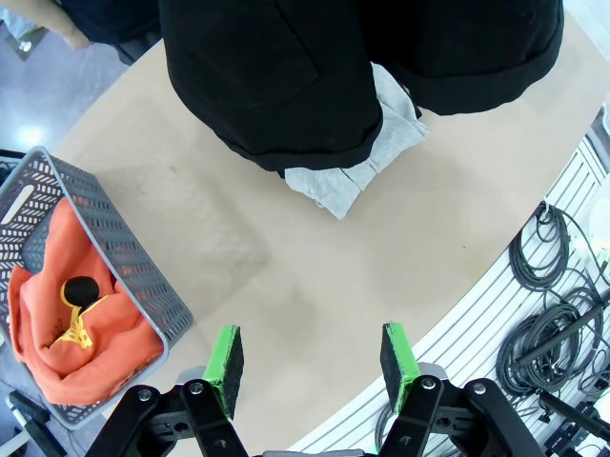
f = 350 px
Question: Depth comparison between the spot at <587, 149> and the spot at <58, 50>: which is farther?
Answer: the spot at <58, 50>

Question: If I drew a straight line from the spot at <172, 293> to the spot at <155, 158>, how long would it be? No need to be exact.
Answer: 19 centimeters

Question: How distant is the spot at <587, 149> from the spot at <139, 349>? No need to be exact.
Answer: 96 centimeters

